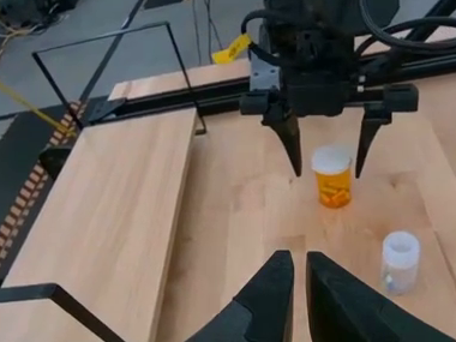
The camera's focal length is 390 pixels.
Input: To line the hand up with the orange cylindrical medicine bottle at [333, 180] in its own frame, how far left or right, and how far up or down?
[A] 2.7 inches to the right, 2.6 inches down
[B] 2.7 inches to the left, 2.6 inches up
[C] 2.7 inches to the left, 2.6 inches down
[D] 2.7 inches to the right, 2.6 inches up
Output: A
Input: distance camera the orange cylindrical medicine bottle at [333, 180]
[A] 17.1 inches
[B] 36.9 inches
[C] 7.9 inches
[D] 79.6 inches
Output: A
